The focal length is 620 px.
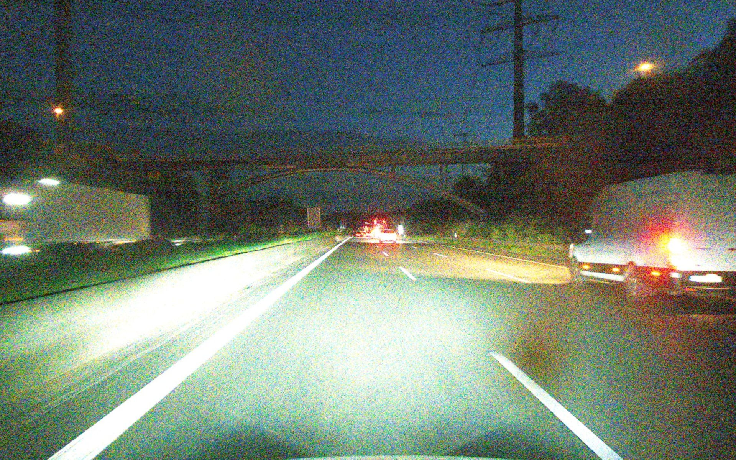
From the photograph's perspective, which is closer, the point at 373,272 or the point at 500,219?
the point at 373,272

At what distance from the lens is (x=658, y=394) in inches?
233

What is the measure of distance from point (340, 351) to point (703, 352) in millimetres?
4662

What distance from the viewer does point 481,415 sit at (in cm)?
514

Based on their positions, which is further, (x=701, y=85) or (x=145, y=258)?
(x=701, y=85)

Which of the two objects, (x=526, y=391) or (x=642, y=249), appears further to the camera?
(x=642, y=249)

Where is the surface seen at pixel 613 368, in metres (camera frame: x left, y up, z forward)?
(-2.71, -1.53, 6.99)

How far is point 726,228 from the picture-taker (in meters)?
11.2

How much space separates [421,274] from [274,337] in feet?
42.3

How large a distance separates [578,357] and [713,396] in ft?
6.22

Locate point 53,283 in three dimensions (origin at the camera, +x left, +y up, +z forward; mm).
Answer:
(3377, -571, 6522)

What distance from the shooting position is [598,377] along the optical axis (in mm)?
6449

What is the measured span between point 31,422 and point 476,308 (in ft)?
28.4

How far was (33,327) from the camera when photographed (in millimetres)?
5918

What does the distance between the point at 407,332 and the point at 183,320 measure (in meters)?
3.77

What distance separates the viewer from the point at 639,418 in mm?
5099

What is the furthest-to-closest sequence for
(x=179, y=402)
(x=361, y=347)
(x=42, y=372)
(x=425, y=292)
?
(x=425, y=292) → (x=361, y=347) → (x=42, y=372) → (x=179, y=402)

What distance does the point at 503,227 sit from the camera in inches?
2470

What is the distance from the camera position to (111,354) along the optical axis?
7342 mm

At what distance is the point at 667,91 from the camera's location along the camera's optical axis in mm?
54294

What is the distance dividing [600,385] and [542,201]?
5010 cm

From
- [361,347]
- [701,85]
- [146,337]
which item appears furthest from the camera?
[701,85]

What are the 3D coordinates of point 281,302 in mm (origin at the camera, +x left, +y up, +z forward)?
(1910, -1496, 12738)
